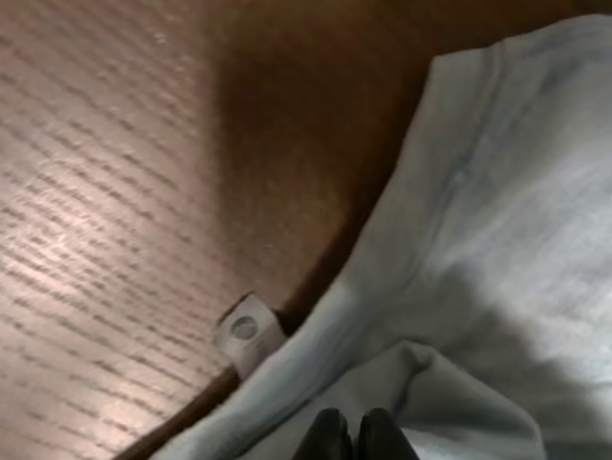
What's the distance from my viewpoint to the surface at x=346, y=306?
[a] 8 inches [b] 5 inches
b

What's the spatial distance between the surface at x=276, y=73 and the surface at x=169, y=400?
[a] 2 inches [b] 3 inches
b

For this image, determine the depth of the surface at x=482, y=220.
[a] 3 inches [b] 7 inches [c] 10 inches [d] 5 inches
d

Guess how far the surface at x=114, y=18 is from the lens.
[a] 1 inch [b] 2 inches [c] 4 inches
c

